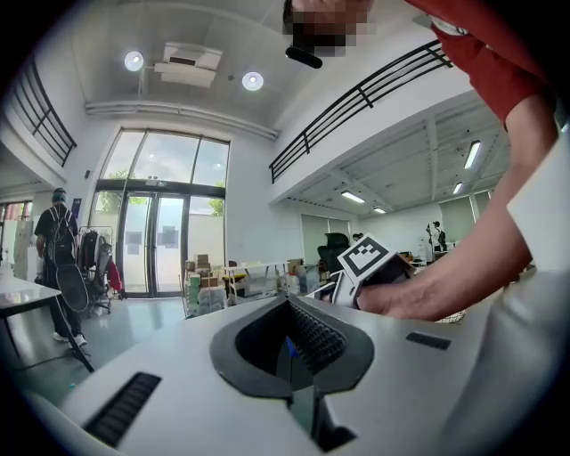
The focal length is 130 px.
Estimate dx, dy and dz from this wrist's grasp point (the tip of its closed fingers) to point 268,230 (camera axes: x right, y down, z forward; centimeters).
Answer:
(-47.0, -3.3, 338.1)

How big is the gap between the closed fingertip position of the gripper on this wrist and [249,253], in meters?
3.209

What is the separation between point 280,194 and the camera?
10.683 ft

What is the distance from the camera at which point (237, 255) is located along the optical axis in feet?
9.808

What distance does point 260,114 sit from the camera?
11.332ft

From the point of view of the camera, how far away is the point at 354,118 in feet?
5.274

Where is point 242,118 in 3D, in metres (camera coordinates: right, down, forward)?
(-1.250, -3.185, 3.137)

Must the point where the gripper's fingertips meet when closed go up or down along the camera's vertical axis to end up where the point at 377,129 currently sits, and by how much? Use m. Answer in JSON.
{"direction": "up", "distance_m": 1.375}

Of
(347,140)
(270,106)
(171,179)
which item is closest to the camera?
(347,140)

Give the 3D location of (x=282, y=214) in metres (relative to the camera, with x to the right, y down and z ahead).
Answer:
(-0.097, -0.433, 3.794)

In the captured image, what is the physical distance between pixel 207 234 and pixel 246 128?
124.66 inches

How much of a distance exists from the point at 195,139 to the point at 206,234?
8.647ft

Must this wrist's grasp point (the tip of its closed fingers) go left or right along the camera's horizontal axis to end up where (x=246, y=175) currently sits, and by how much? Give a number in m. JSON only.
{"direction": "left", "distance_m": 1.049}

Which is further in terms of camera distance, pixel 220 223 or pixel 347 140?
pixel 220 223

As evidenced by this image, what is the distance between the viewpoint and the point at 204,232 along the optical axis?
114.14 inches

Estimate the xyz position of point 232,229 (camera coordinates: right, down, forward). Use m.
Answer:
(-1.255, -0.003, 2.996)

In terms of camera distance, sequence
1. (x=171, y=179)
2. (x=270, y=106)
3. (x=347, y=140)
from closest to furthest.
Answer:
(x=347, y=140), (x=171, y=179), (x=270, y=106)

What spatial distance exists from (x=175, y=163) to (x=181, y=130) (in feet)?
3.575

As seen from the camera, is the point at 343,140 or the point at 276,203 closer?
the point at 343,140

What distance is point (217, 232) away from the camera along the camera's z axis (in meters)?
3.059

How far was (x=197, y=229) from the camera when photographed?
2.816 meters

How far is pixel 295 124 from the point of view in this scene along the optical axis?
3.044m

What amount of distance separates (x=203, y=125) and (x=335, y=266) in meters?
4.526

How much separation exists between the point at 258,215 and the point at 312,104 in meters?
3.078

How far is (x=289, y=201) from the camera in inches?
155.71

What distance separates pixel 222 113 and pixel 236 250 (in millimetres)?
3778

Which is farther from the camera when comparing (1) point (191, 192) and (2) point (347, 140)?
(1) point (191, 192)
